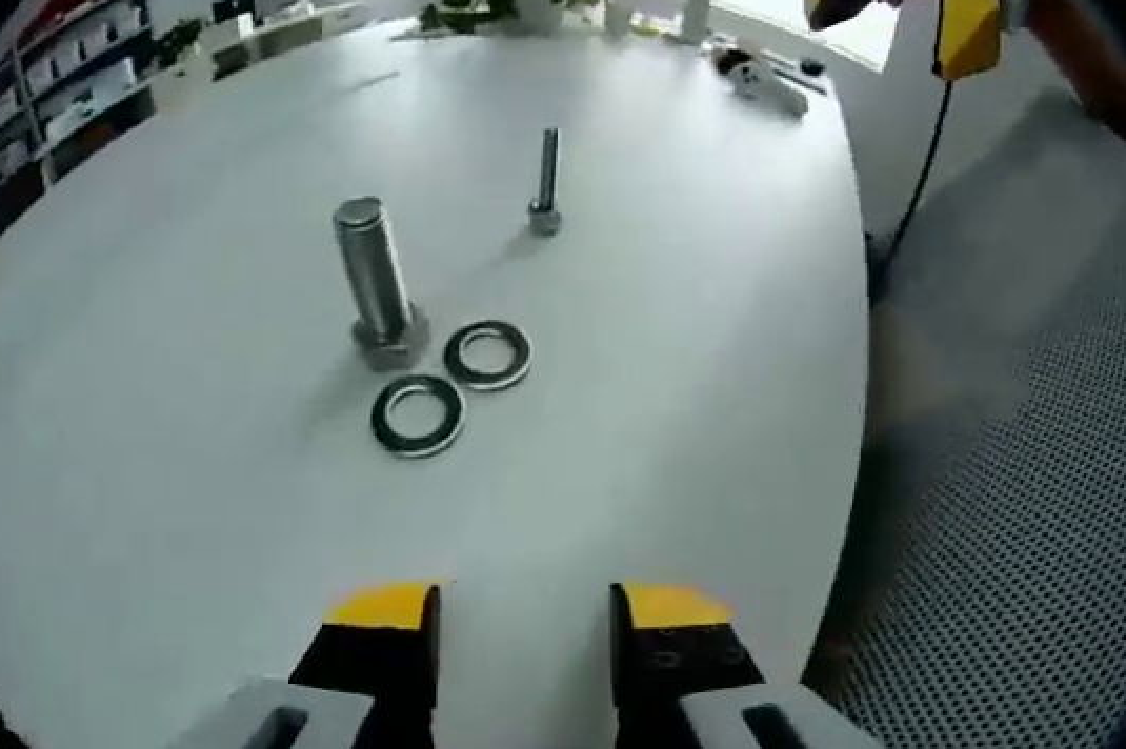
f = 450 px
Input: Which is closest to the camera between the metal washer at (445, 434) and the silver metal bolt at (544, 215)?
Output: metal washer
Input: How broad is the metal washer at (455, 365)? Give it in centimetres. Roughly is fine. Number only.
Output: 3
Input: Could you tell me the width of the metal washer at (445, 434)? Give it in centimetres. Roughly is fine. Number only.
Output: 4
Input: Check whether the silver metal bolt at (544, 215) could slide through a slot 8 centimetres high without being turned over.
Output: yes
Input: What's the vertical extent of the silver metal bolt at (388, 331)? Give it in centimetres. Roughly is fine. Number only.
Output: 7
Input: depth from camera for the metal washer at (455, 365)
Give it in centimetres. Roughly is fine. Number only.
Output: 18
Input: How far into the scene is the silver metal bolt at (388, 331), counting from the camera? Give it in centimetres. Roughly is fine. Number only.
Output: 17
